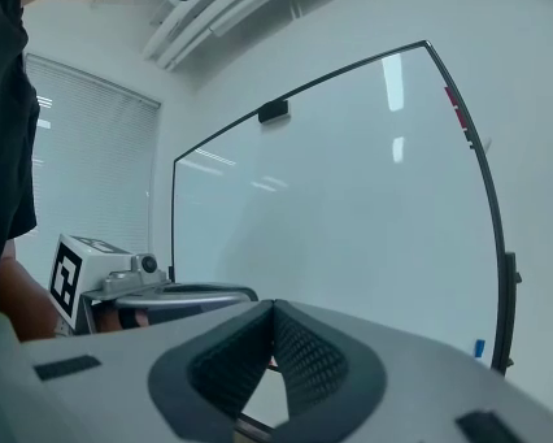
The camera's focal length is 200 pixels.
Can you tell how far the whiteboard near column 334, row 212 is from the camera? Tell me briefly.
52.7 centimetres, roughly.

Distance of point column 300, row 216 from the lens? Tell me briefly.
About 58.5 centimetres from the camera.

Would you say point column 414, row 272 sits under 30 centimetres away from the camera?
no

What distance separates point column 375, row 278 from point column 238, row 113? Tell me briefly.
About 130.9 centimetres.

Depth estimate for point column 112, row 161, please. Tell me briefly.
Approximately 107.5 centimetres.

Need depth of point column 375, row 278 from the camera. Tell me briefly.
Close to 45.6 centimetres.

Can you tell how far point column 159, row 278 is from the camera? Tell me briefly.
Around 18.0 centimetres.

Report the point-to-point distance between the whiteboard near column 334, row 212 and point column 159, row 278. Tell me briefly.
Around 45.2 centimetres, point to point.

